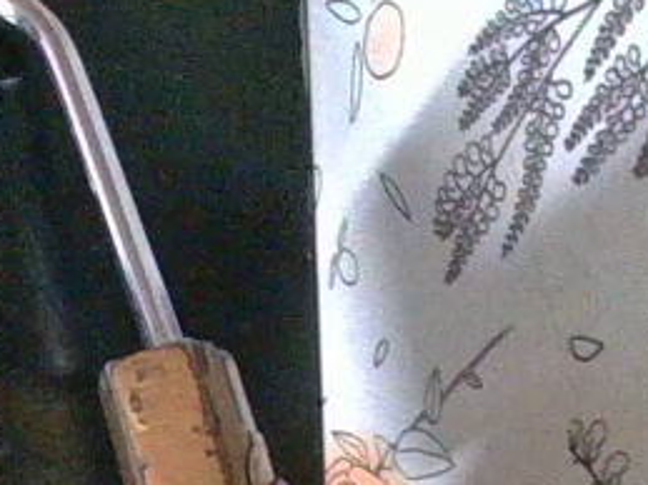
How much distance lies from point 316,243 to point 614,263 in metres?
0.056

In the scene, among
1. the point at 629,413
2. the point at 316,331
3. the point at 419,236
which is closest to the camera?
the point at 629,413

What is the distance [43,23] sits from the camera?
112 millimetres

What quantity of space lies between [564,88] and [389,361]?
42 millimetres

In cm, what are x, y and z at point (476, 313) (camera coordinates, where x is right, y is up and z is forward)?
(1.6, -0.8, 10.4)

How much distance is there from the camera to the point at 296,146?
136 millimetres

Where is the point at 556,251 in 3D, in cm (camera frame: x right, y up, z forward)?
(2.2, -0.1, 9.3)

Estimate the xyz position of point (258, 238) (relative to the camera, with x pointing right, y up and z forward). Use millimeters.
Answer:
(-9, 0, 132)

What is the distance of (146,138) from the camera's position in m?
0.126

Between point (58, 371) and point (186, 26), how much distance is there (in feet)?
0.157

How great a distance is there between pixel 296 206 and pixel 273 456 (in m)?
0.034

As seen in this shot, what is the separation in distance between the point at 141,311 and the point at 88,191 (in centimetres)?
2.7

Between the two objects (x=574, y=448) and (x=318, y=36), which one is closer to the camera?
(x=574, y=448)

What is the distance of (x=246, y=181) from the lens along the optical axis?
0.132m

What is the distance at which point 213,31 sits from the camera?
13.2 cm

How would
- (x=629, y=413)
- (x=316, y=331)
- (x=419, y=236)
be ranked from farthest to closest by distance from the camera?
1. (x=316, y=331)
2. (x=419, y=236)
3. (x=629, y=413)

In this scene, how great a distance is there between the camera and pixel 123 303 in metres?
0.121

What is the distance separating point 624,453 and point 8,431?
7.1 cm

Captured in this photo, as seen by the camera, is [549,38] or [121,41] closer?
[549,38]

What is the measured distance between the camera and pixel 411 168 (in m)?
0.116

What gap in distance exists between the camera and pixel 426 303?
113 millimetres

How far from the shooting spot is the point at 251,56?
0.134 metres

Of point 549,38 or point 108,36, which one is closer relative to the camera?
point 549,38
